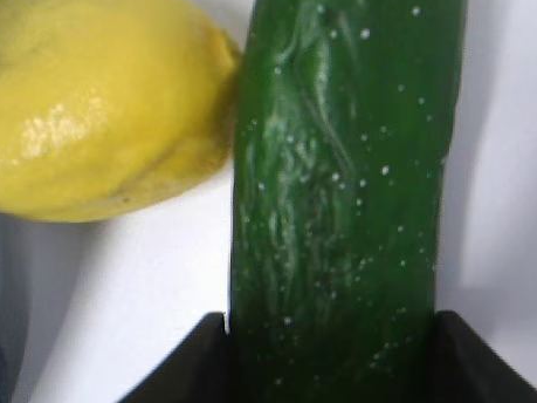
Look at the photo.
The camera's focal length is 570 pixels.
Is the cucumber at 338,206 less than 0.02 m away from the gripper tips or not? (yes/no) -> no
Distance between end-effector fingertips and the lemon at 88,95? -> 7.0 cm
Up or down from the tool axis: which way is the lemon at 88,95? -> up
